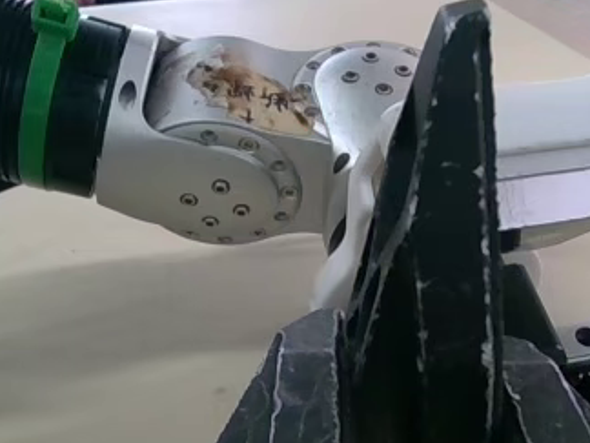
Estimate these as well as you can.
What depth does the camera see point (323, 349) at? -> about 7.8 cm
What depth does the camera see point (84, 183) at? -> about 22.6 cm
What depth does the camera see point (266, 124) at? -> about 21.7 cm
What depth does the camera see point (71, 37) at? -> about 21.2 cm
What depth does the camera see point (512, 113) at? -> about 12.0 cm
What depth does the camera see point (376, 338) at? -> about 7.2 cm
